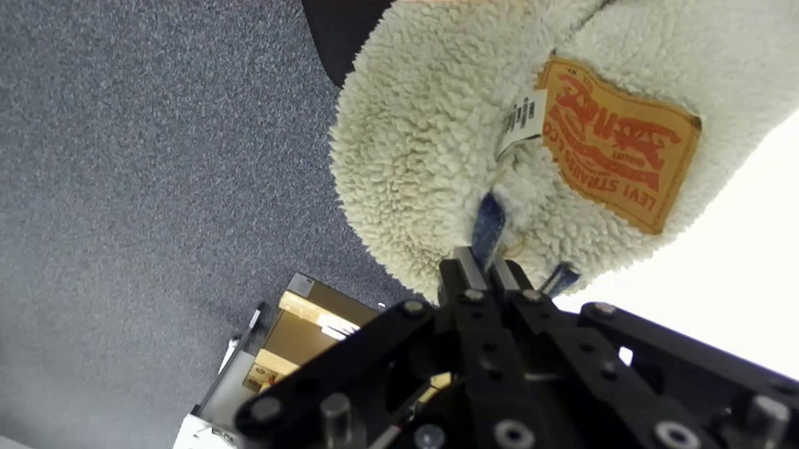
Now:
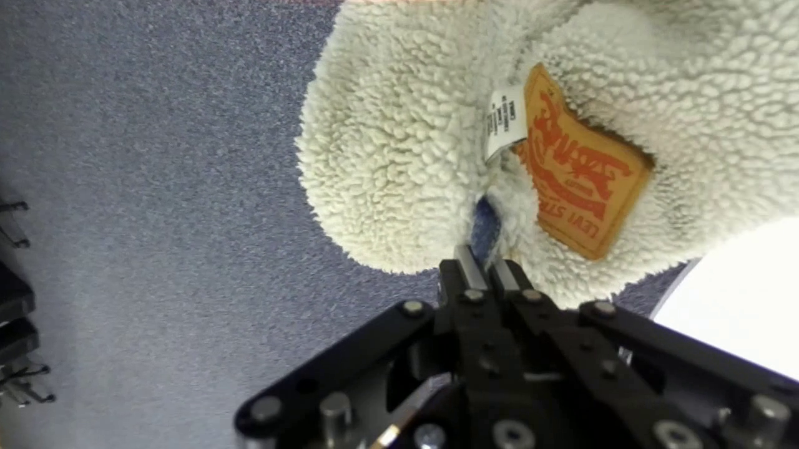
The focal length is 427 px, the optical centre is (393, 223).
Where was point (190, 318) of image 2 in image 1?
[110, 250]
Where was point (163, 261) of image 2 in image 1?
[67, 199]
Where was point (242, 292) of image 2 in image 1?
[161, 219]
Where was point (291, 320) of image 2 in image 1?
[215, 238]
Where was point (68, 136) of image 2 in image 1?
out of view
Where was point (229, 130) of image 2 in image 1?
[109, 59]
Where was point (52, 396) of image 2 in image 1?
out of view
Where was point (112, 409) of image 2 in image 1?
[47, 346]
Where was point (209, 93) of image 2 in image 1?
[76, 19]
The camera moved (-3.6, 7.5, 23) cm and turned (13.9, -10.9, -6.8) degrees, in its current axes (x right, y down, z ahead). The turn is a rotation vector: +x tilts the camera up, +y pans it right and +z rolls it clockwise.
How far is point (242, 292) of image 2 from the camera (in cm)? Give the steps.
Match in image 1: (161, 219)
Lens distortion: small
Corrected for the turn = (161, 219) rotated by (-13.9, 10.9, 6.8) degrees = (250, 299)
Shift in x = 250 - 242 = 8 px, too small to triangulate
Estimated depth ~ 213.3 cm
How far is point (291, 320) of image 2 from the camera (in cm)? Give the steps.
Match in image 1: (215, 238)
Lens distortion: small
Corrected for the turn = (215, 238) rotated by (-13.9, 10.9, 6.8) degrees = (294, 324)
Shift in y = 324 - 320 = 4 px, too small to triangulate
Estimated depth ~ 204.1 cm
